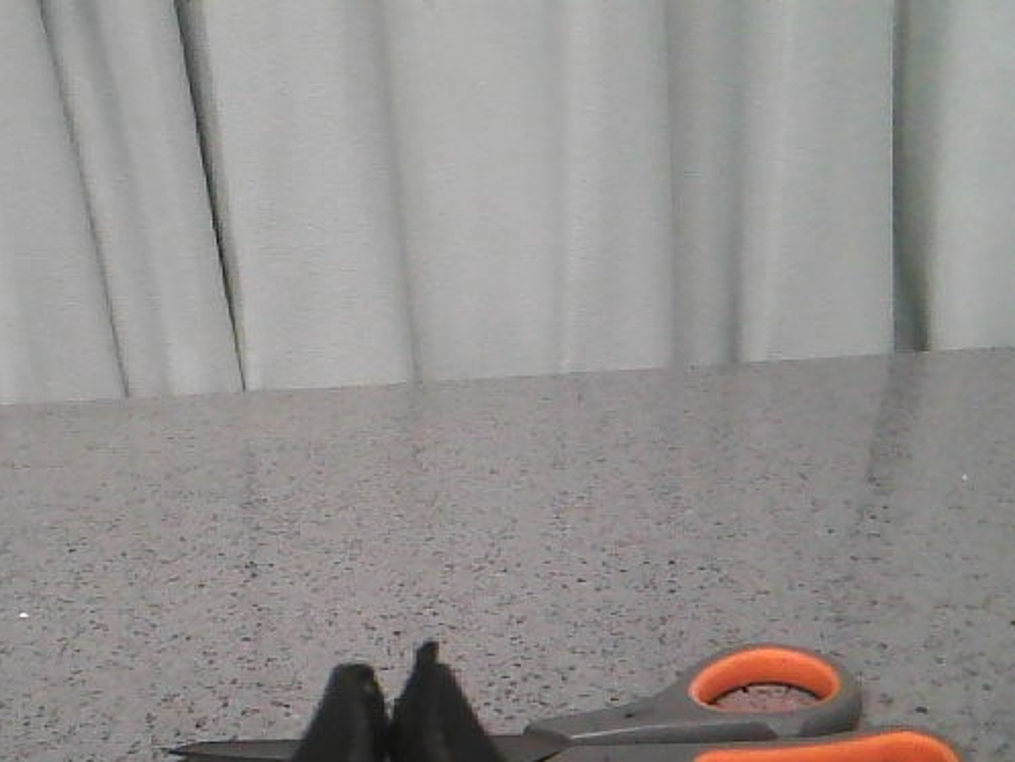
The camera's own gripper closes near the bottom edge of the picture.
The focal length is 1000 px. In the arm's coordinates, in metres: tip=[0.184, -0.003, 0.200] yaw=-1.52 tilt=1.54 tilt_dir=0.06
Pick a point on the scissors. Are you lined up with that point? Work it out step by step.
Scissors: pixel (756, 760)
Where the gripper would land if it went straight down: below the image
Gap right in the image ≈ 0.088 m
Gap up in the image ≈ 0.108 m
Image right, in the arm's axes = (cos(yaw), sin(yaw)) = (cos(-1.52), sin(-1.52)) = (0.051, -0.999)
Image up, in the arm's axes = (-sin(yaw), cos(yaw)) = (0.999, 0.051)
Move = gap right × image right + gap up × image up = 0.088 × (0.051, -0.999) + 0.108 × (0.999, 0.051) = (0.112, -0.082) m
Goal = tip + move = (0.184, -0.003) + (0.112, -0.082) = (0.296, -0.085) m
Length of the move = √(0.112² + (-0.082)²) = 0.139 m
Lined up (within 0.02 m)? 0.139 ≥ 0.02, so no
